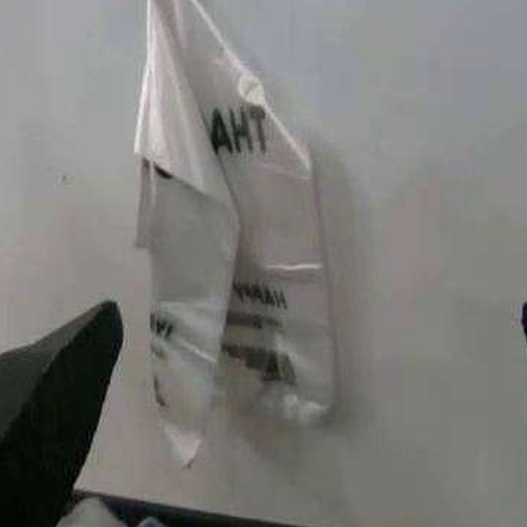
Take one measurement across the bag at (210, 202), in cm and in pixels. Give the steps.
Actual size ~ 18.3 cm
Endpoints: (141, 210), (314, 191)
Apparent size = sqrt((314 - 141)**2 + (210 - 191)**2) = 174 px
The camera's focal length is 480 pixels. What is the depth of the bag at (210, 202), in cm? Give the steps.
Depth = focal length * actual size / apparent size = 480 * 18.3 / 174 = 50.5 cm
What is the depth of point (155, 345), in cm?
54.1
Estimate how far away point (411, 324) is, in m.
0.470
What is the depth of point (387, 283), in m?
0.466
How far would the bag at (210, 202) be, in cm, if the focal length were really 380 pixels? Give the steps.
Depth = focal length * actual size / apparent size = 380 * 18.3 / 174 = 40.0 cm
